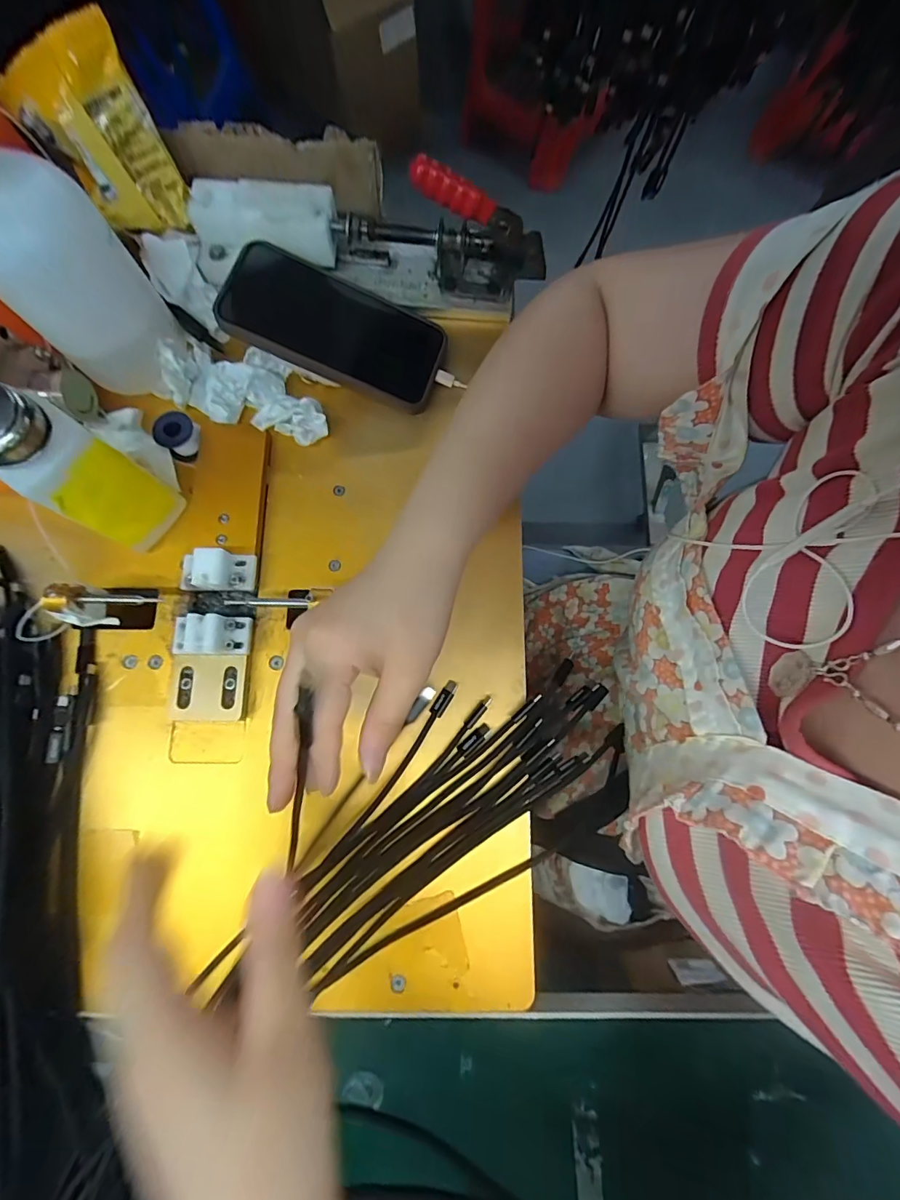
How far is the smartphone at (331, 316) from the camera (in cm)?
35.2
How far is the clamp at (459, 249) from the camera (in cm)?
34.3
